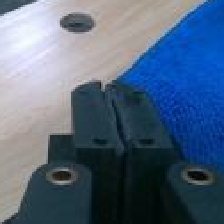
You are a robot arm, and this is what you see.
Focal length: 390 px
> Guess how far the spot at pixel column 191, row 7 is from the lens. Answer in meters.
0.595m.
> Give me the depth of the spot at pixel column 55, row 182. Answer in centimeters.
7.0cm.
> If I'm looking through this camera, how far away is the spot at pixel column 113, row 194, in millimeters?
81mm.
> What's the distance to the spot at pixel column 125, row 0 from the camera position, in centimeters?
59.3cm.
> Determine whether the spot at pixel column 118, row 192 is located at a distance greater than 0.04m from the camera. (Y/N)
Y.
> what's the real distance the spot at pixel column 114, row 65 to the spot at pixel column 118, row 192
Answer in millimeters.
410mm.
